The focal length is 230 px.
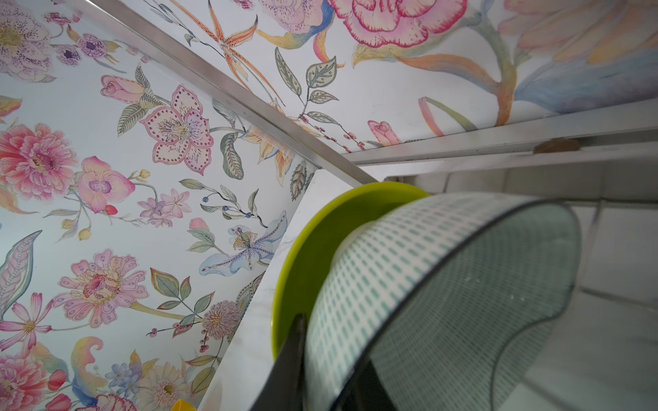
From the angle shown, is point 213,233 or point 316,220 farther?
point 213,233

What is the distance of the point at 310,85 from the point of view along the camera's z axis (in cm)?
35.5

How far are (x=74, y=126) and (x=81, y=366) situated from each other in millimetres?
466

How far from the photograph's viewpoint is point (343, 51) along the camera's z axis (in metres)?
0.258

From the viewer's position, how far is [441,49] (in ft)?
0.645

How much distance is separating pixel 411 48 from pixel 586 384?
0.235m

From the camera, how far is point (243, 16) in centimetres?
29.4

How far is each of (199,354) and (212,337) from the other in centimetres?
4.5

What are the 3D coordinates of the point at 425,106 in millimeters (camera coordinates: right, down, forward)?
(120, -95, 262)

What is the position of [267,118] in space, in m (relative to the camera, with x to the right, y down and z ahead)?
(-0.035, -0.047, 0.151)

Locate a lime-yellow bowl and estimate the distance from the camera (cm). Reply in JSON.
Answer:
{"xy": [313, 241], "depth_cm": 9.9}

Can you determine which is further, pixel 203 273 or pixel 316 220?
pixel 203 273

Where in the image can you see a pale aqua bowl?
(427,284)

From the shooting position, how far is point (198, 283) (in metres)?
0.554

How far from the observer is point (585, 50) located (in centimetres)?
14.7

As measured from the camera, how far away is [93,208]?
0.470 metres

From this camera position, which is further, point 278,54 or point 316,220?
point 278,54

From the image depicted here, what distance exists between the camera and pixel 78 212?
462 millimetres
